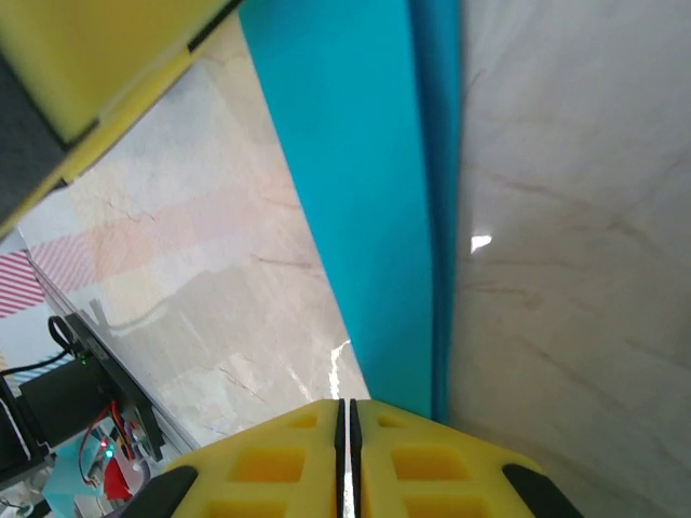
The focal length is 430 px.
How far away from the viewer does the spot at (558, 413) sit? Depth: 6.8cm.
